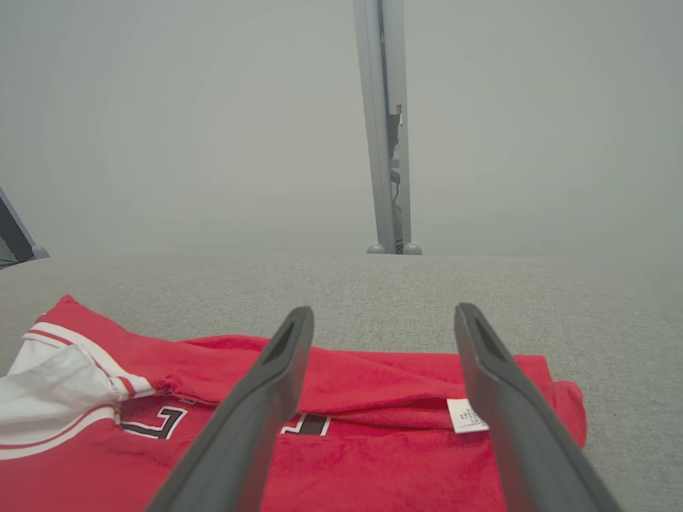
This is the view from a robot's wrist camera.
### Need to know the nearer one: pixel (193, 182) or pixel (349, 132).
pixel (349, 132)

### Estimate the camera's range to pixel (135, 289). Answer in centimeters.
41.8

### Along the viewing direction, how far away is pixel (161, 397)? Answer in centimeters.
24.6

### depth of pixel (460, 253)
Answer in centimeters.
68.5

